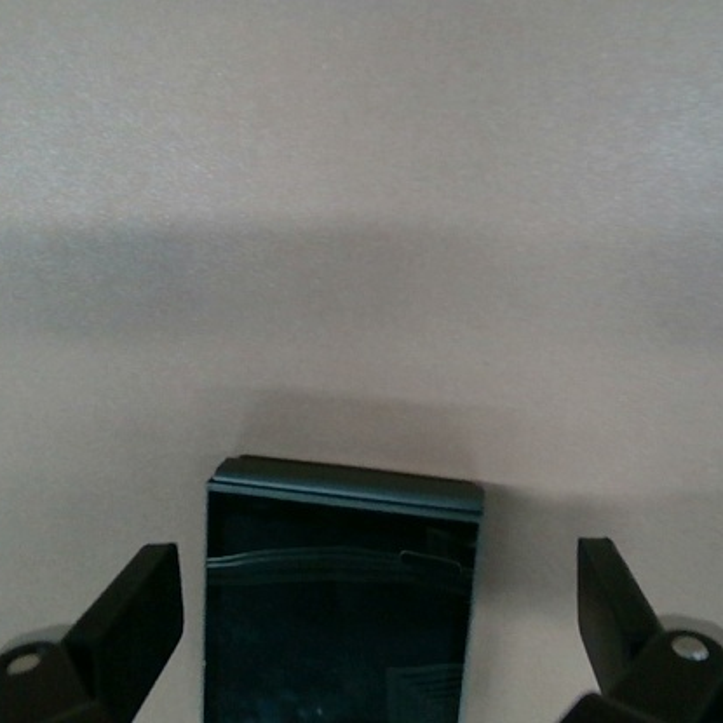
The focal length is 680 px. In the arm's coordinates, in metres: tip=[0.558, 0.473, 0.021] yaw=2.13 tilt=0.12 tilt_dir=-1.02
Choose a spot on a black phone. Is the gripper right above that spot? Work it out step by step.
Black phone: at (342, 601)
Spot straight below the gripper: (381, 548)
Offset right in the picture: about -0.010 m
Offset up in the picture: about -0.015 m
Picture right, in the arm's axes = (cos(yaw), sin(yaw)) = (cos(2.13), sin(2.13)) = (-0.531, 0.848)
Picture up, in the arm's axes = (-sin(yaw), cos(yaw)) = (-0.848, -0.531)
Move = offset right * picture right + offset up * picture up = -0.010 * (-0.531, 0.848) + (-0.015) * (-0.848, -0.531) = (0.018, -0.001) m
New position = tip + move = (0.558, 0.473) + (0.018, -0.001) = (0.576, 0.472) m
Length of the move = sqrt(0.018^2 + (-0.001)^2) = 0.018 m
Lined up (within 0.02 m)? 0.018 < 0.02, so yes
